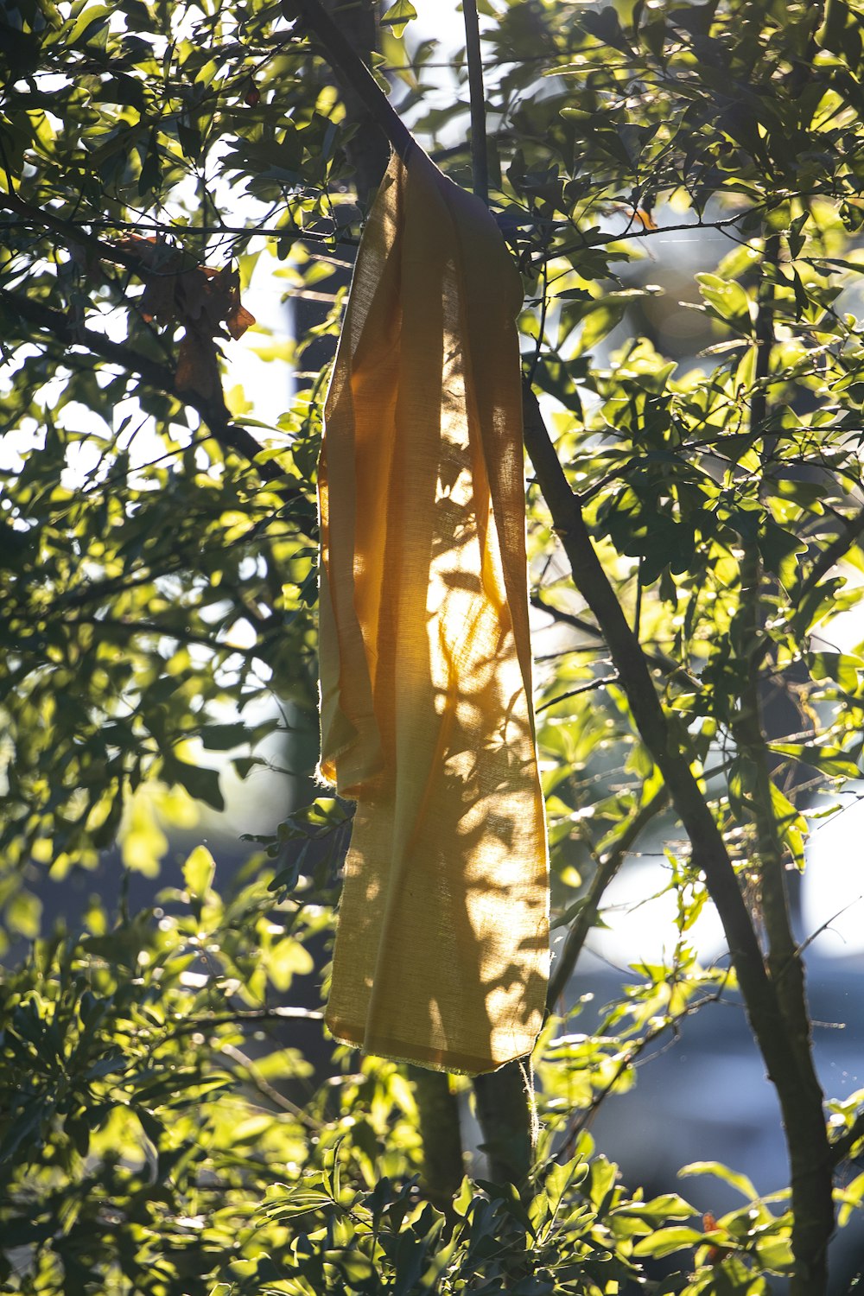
**teleop here, will the green leaf at (x=669, y=1242) fit between the pads at 1 cm open?
Options: Yes | No**
No

